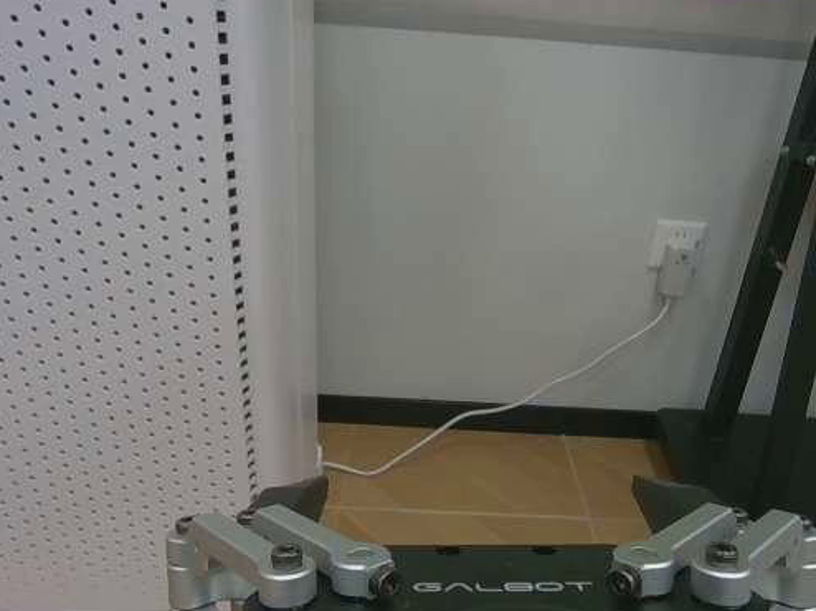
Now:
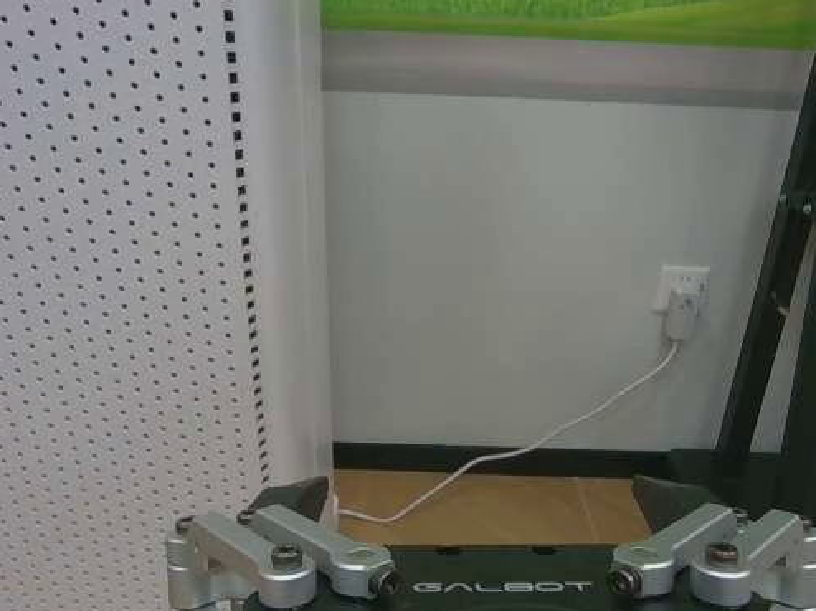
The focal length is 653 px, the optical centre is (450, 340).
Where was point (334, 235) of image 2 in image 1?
[322, 178]
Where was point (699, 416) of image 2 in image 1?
[689, 376]
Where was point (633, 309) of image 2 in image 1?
[627, 264]
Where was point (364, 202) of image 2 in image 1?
[354, 144]
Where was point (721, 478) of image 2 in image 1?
[708, 437]
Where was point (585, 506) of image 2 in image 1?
[572, 463]
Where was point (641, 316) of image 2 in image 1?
[635, 271]
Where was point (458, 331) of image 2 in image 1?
[448, 282]
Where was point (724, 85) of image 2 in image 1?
[730, 31]
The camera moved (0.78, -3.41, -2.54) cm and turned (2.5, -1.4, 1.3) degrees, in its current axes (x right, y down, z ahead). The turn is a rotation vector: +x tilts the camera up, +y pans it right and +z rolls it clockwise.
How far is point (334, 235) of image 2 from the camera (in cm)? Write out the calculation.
Same point in image 1: (322, 178)
Lens distortion: small
Without the rotation = (322, 178) rotated by (-2.5, 1.4, -1.3) degrees = (336, 211)
Disparity in y = 211 - 235 = -24 px
Pixels from centre = 211 - 340 = -129 px
Depth = (focal length × move down - pixels from centre × move ahead) / disparity = (653 × (-3.41) - (-129) × (-2.54)) / (-24) = (-2226.73 - 327.66) / (-24) = -2554.39 / (-24) = 106.4 cm
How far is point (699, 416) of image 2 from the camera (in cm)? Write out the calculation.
Same point in image 1: (689, 376)
Lens distortion: small
Without the rotation = (689, 376) rotated by (-2.5, 1.4, -1.3) degrees = (709, 399)
Disparity in y = 399 - 416 = -17 px
Pixels from centre = 399 - 340 = 59 px
Depth = (focal length × move down - pixels from centre × move ahead) / disparity = (653 × (-3.41) - 59 × (-2.54)) / (-17) = (-2226.73 - (-149.86)) / (-17) = -2076.87 / (-17) = 122.2 cm
